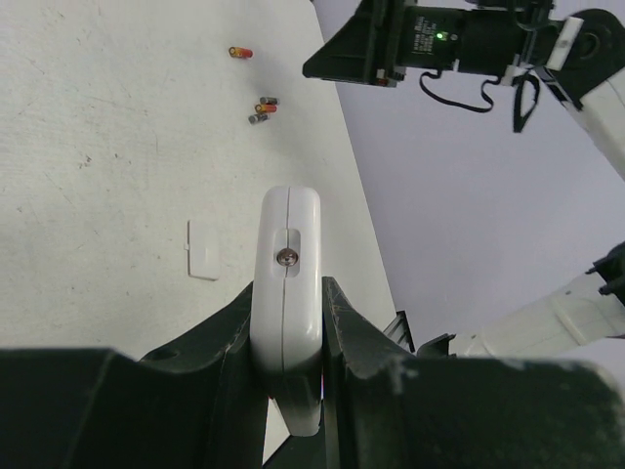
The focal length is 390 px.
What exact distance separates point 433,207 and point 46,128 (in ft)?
2.29

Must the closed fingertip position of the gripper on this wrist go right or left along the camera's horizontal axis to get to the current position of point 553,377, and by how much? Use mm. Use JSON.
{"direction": "right", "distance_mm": 28}

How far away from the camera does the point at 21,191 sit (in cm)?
21.3

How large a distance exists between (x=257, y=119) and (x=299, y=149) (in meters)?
0.11

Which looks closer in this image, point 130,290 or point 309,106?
point 130,290

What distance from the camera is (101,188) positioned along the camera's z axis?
26.0cm

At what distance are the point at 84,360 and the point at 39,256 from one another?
22.3 cm

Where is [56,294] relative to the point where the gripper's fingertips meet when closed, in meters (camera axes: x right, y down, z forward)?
(-0.140, 0.015, 0.067)

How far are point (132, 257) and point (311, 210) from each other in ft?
0.68

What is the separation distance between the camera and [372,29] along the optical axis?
366 mm

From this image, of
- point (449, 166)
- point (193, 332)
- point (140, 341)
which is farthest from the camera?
point (449, 166)

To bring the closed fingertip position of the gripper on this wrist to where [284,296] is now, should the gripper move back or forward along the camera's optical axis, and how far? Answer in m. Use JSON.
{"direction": "back", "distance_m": 0.060}

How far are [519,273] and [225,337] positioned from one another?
2.555 ft

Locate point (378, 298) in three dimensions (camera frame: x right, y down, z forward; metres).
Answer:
(0.129, 0.113, 0.733)

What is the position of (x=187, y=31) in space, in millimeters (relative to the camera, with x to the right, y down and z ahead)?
(-127, -214, 393)

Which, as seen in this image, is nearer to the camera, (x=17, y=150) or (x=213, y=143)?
(x=17, y=150)

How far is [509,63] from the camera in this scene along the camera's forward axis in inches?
13.87

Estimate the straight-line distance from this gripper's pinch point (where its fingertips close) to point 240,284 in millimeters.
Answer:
230

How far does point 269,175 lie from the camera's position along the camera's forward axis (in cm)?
47.2

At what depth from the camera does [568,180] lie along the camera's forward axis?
2.272 ft

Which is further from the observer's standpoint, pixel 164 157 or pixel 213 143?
pixel 213 143

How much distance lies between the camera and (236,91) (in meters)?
0.45

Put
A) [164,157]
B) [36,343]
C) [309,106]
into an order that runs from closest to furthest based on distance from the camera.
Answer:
[36,343] < [164,157] < [309,106]

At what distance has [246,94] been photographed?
1.547ft

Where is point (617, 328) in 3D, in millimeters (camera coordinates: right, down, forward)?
(325, 95, 401)

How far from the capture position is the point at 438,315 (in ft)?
2.65

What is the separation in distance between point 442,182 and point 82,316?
70.8 centimetres
